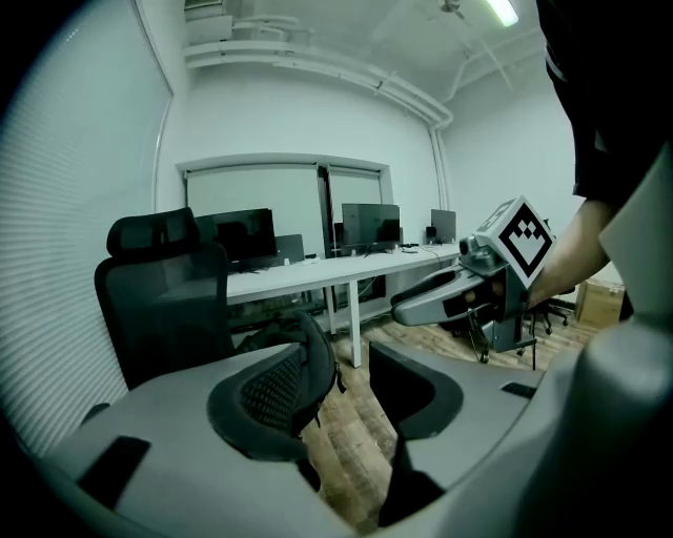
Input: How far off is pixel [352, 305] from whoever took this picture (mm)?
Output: 1029 millimetres
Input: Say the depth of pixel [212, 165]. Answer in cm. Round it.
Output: 113 centimetres
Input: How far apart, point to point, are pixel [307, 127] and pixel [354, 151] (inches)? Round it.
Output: 23 inches
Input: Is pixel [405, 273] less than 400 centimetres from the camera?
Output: yes
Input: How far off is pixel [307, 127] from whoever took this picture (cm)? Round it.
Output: 132 centimetres
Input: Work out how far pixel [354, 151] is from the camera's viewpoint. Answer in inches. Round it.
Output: 61 inches
